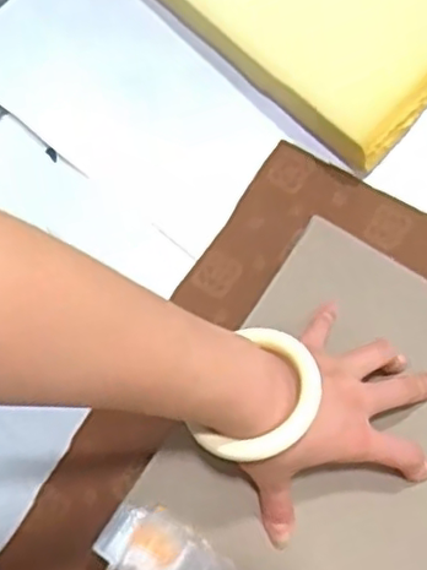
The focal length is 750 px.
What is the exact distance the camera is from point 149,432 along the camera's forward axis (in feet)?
1.86

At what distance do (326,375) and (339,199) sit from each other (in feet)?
0.64

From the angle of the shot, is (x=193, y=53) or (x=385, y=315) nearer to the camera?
(x=385, y=315)

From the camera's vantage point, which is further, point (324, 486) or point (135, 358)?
point (324, 486)

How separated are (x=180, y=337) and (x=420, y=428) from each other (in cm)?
24.3

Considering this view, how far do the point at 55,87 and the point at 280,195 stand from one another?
0.777 feet

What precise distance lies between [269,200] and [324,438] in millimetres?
246

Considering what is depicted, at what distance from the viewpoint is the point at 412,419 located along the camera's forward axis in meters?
0.53

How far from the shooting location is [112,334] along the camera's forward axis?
31.9cm

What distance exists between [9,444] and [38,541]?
72 millimetres

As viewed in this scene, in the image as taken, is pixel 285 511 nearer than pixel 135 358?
No

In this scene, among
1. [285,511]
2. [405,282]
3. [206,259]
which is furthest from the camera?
[206,259]

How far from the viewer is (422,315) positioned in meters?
0.54

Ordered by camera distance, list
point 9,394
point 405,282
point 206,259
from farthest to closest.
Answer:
point 206,259 > point 405,282 > point 9,394

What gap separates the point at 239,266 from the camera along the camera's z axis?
620mm

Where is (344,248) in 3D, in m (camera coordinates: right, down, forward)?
(0.096, -0.028, 0.552)

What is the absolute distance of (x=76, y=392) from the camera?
0.33 m

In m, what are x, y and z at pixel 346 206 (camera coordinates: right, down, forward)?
(0.110, -0.065, 0.616)

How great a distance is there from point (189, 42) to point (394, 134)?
206mm

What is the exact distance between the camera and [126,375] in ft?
1.07

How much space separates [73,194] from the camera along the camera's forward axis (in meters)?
0.67

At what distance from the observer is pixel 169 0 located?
666 mm

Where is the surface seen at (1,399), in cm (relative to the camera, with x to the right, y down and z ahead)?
(-8.6, 4.6, 31.0)
